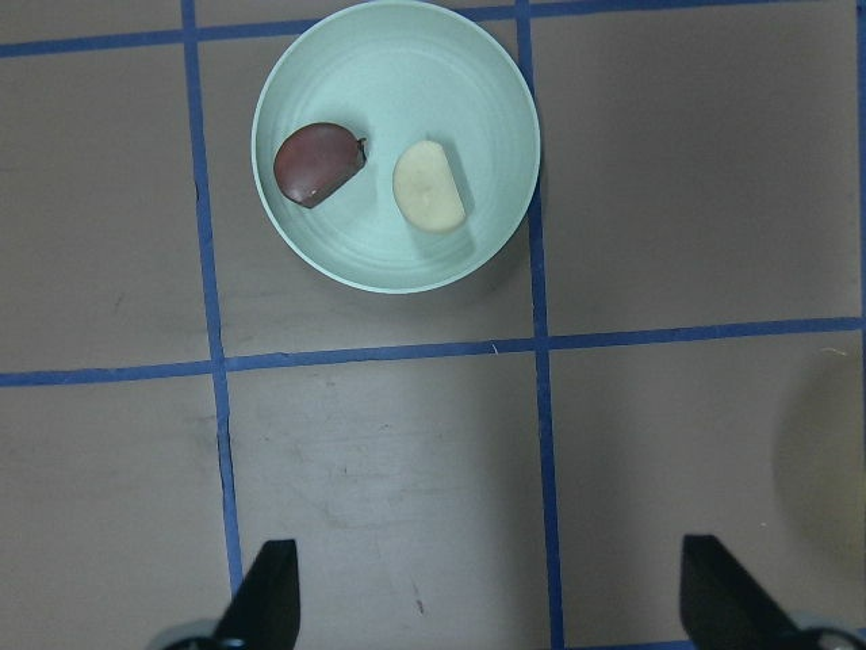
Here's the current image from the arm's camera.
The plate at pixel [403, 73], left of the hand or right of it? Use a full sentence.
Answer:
The plate at pixel [403, 73] lies to the gripper's left.
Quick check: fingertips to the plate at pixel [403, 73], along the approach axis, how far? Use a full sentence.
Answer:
For the fingertips to be even with the plate at pixel [403, 73], the arm must advance 313 millimeters.
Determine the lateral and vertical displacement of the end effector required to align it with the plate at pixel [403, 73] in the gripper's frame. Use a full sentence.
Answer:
To center the plate at pixel [403, 73] on the tool axis, the gripper moves 36 millimeters left and 208 millimeters up.
